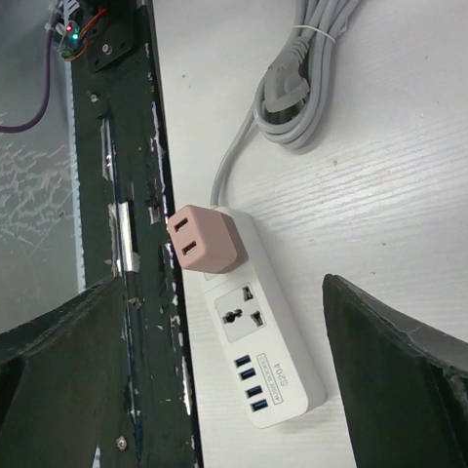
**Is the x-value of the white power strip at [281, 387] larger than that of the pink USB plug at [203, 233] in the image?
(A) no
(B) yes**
(B)

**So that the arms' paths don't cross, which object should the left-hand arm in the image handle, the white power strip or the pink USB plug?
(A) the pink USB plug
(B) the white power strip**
(A)

